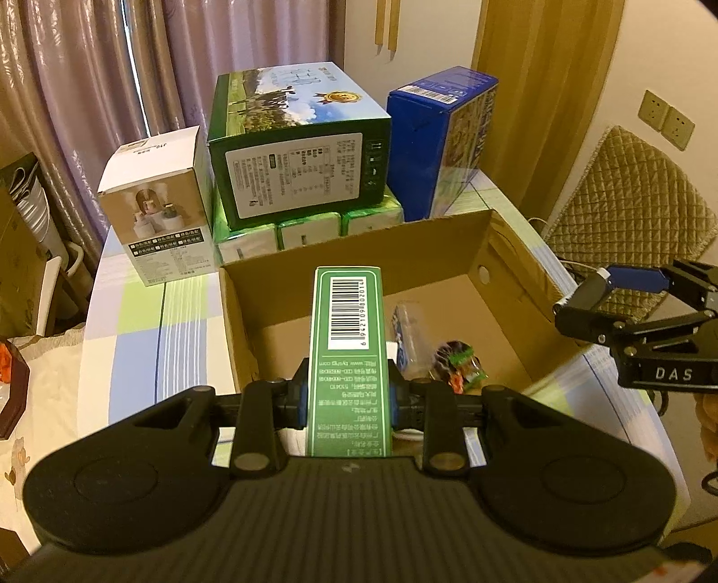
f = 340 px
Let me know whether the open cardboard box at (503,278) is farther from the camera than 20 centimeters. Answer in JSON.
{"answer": true}
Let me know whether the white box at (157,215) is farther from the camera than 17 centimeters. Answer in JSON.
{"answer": true}
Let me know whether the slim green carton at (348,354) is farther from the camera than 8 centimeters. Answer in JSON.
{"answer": true}
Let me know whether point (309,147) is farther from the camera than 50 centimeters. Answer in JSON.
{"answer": false}
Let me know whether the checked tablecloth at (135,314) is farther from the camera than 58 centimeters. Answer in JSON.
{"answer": false}
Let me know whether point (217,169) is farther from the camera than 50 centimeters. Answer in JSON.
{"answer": false}
